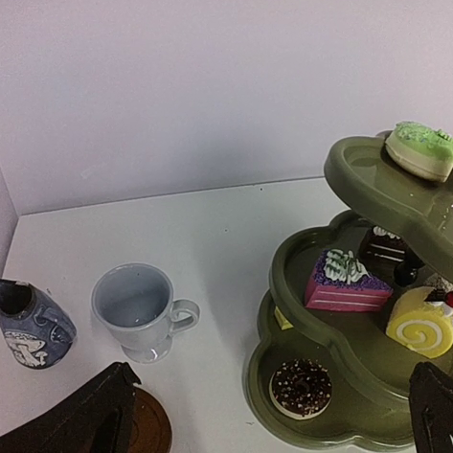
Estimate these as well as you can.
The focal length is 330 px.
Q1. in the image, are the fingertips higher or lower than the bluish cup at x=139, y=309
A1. In the image, the fingertips appear lower than the bluish cup at x=139, y=309.

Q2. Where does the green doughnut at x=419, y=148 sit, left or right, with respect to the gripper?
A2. I'm going with right.

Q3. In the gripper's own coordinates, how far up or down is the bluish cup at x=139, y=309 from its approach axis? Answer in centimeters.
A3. The up/down offset of the bluish cup at x=139, y=309 from the tool axis, in the gripper's own frame, is 16.0 centimeters down.

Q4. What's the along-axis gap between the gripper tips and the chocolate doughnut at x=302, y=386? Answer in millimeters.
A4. About 144 millimeters.

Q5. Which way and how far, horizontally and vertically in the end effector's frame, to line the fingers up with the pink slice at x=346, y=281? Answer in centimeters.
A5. In the gripper frame, pointing the fingers straight at the pink slice at x=346, y=281 calls for a shift of 5.8 centimeters to the right and 6.7 centimeters down.

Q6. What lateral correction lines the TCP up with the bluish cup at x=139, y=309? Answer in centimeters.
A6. Close to 15.9 centimeters to the left.

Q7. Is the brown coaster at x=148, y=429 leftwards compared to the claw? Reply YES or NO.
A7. YES

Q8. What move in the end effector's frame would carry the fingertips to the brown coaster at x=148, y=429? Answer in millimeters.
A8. Using the gripper's own axes, the move from the fingertips to the brown coaster at x=148, y=429 is 129 millimeters to the left, 225 millimeters down and 90 millimeters forward.

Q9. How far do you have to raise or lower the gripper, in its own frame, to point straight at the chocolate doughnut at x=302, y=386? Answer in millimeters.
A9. Move the gripper 203 millimeters down.

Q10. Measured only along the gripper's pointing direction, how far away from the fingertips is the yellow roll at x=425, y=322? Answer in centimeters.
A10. Approximately 11.2 centimeters.

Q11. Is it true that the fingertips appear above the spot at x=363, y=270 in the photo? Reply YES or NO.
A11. NO.

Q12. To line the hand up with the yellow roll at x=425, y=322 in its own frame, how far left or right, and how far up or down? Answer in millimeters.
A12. The alignment correction needed for the yellow roll at x=425, y=322 in the tool frame is 119 millimeters to the right and 85 millimeters down.

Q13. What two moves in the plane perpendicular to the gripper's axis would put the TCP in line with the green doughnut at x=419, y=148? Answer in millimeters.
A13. Move the gripper 116 millimeters to the right and 35 millimeters up.

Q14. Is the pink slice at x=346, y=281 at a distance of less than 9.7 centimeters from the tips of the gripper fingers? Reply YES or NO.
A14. NO

